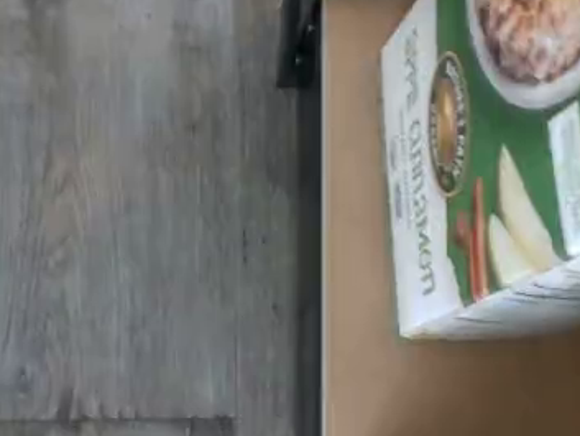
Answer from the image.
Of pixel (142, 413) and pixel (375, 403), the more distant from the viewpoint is pixel (142, 413).
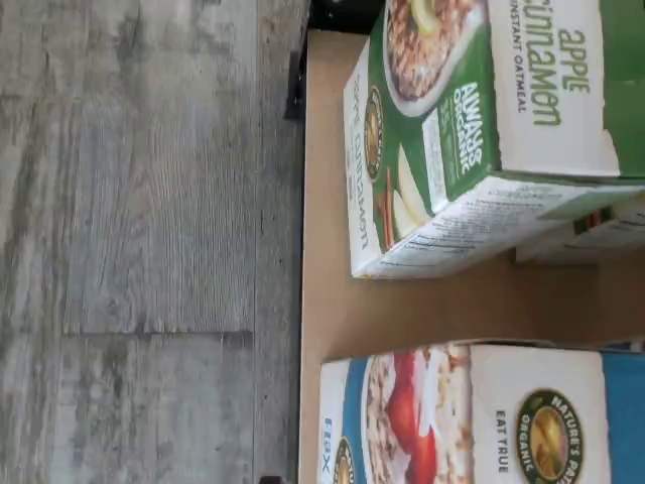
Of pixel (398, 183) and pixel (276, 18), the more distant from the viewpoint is pixel (276, 18).
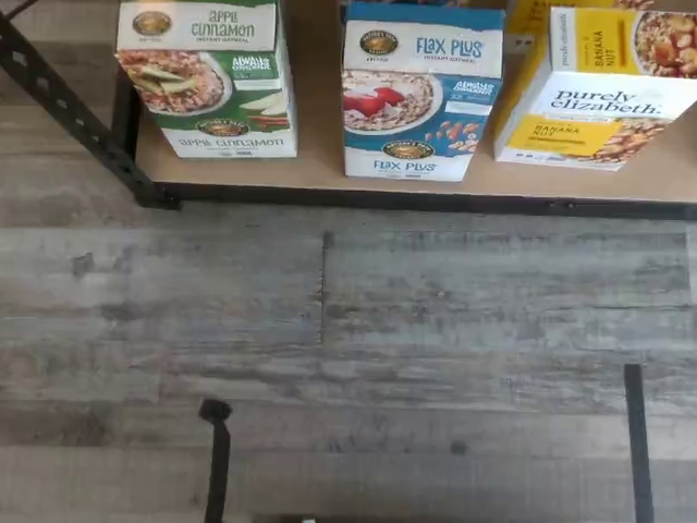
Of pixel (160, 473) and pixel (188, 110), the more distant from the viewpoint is pixel (160, 473).
